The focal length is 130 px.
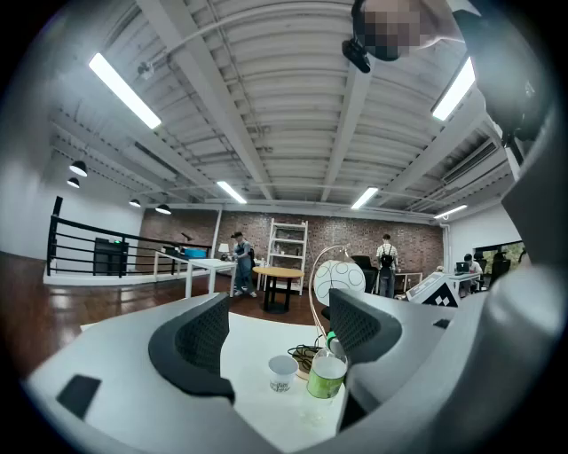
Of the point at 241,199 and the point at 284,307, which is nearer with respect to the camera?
the point at 284,307

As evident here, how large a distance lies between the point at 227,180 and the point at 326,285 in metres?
4.068

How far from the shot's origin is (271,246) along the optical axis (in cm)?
370.7

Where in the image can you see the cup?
(282,372)

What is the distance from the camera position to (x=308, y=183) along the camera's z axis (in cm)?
353.1

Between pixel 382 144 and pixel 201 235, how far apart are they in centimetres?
593.8

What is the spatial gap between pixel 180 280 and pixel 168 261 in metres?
0.787

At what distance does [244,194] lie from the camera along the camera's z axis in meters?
4.574

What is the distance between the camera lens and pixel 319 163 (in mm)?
2677

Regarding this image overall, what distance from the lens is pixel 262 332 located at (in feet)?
1.616

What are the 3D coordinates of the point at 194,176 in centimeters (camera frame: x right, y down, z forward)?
(-227.7, -127.4, 305.5)

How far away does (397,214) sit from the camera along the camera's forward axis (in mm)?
3821

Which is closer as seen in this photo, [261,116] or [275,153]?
[261,116]

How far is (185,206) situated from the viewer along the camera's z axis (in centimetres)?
501.2

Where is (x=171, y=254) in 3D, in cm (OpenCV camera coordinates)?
(-233.4, 63.8, 234.8)

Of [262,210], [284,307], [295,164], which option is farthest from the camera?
[262,210]

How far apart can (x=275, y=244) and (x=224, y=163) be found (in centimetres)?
275.7

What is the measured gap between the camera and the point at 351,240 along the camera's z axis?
3.989 m
